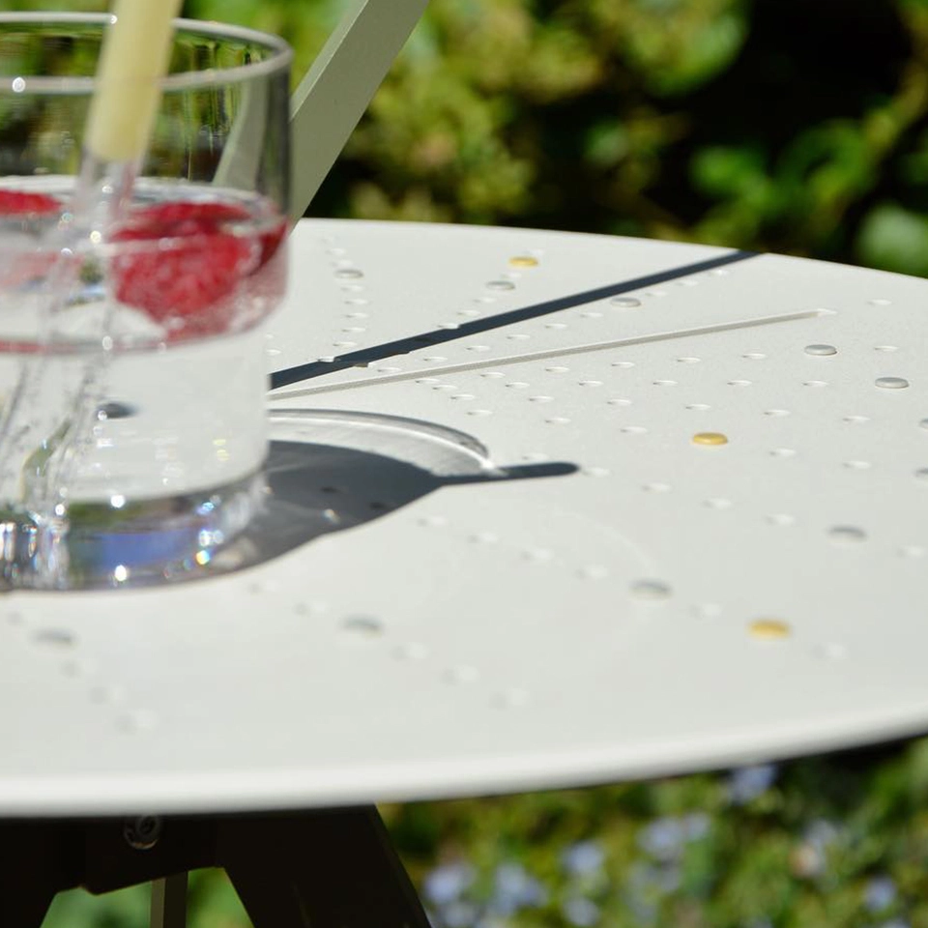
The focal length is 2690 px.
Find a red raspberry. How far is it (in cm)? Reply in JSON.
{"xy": [184, 264], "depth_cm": 42.5}
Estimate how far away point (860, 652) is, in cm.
41.5
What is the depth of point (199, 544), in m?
0.442
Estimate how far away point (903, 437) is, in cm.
49.6
